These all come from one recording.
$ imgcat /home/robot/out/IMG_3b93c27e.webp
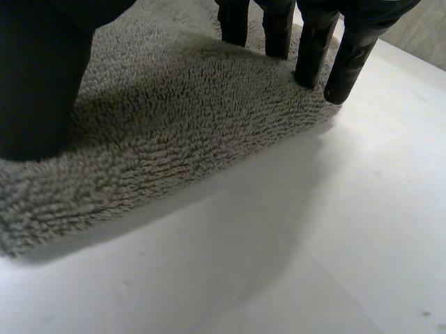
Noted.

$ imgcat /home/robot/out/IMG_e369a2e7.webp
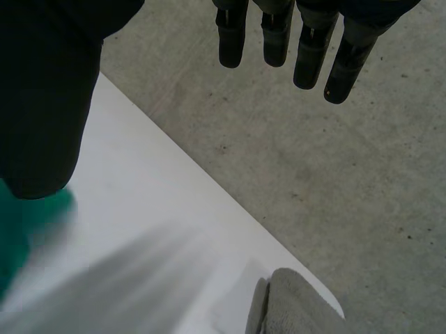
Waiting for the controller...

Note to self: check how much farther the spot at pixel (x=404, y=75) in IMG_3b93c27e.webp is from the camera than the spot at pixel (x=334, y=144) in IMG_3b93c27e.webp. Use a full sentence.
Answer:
Along the optical axis, the spot at pixel (x=404, y=75) in IMG_3b93c27e.webp is offset behind the spot at pixel (x=334, y=144) in IMG_3b93c27e.webp by 17.8 cm.
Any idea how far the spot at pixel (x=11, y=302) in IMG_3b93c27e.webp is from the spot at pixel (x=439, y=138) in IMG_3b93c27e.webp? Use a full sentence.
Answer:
A string stretched from the spot at pixel (x=11, y=302) in IMG_3b93c27e.webp to the spot at pixel (x=439, y=138) in IMG_3b93c27e.webp would measure 30.7 cm.
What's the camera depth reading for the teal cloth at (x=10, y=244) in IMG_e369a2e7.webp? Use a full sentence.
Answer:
Seen from the camera, the teal cloth at (x=10, y=244) in IMG_e369a2e7.webp lies at a depth of 21.4 cm.
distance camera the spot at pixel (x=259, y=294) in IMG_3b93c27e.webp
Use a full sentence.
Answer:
Seen from the camera, the spot at pixel (x=259, y=294) in IMG_3b93c27e.webp lies at a depth of 10.1 cm.
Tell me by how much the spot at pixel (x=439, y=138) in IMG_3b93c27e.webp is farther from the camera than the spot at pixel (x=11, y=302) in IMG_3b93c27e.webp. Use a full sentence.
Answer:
Subtracting the depth of the spot at pixel (x=11, y=302) in IMG_3b93c27e.webp from that of the spot at pixel (x=439, y=138) in IMG_3b93c27e.webp gives 15.3 cm.
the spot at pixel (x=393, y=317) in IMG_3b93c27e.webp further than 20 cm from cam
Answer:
Nope
